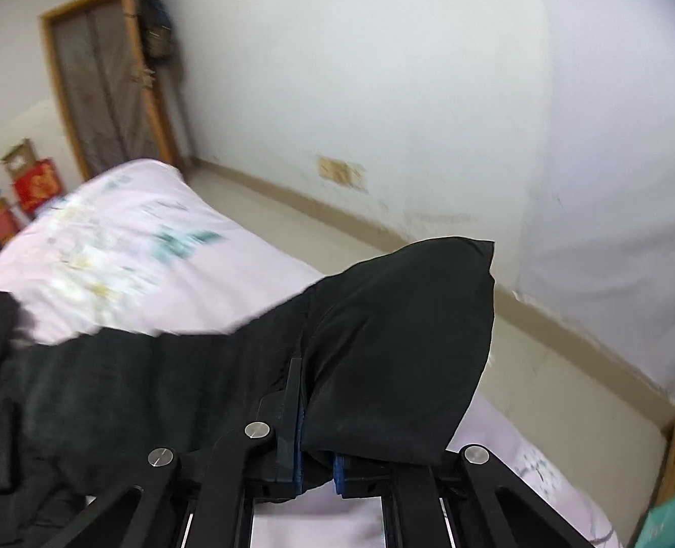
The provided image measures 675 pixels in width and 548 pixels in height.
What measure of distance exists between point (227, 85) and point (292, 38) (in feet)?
2.25

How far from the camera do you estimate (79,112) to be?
1.77 metres

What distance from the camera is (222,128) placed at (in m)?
1.76

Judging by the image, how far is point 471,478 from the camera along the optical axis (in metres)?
0.06

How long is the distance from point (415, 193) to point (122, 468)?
0.99m

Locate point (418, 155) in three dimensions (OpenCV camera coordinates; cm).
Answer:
(24.8, -35.9, 87.9)

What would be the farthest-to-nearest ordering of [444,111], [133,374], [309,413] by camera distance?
[444,111] > [133,374] > [309,413]

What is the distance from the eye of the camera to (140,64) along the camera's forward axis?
135.7 centimetres

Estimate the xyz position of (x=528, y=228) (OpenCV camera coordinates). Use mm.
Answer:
(513, -126, 719)

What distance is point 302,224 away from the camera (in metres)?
1.47

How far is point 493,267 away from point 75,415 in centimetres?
100.1

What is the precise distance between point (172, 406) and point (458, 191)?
2.858 feet

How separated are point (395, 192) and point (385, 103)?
308 millimetres

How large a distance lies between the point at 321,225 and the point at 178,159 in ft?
6.19

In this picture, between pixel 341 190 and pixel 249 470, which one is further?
pixel 341 190

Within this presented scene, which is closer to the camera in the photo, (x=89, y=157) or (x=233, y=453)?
(x=233, y=453)

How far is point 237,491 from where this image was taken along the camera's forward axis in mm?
51

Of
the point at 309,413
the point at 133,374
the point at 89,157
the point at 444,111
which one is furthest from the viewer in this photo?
the point at 89,157

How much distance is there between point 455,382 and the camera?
7.6 centimetres

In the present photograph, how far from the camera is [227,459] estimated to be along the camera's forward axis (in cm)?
6.1

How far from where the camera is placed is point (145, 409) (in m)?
0.20

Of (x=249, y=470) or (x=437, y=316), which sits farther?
(x=437, y=316)

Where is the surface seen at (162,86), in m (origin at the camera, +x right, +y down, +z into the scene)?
(-1.498, -1.696, 2.070)
